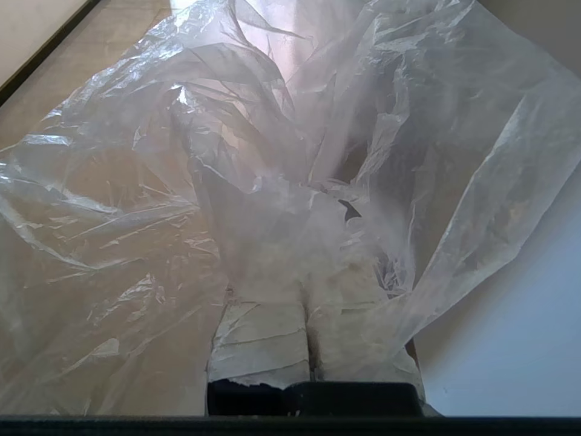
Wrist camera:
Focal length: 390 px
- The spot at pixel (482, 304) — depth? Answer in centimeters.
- 47.7 centimeters
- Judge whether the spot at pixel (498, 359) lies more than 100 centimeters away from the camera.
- no
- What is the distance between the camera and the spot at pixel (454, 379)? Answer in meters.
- 0.538 meters
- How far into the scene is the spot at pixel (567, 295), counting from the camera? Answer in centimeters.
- 34.2 centimeters
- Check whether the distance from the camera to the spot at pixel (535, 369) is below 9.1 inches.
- no
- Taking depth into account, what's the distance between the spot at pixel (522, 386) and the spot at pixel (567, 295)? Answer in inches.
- 4.4 inches
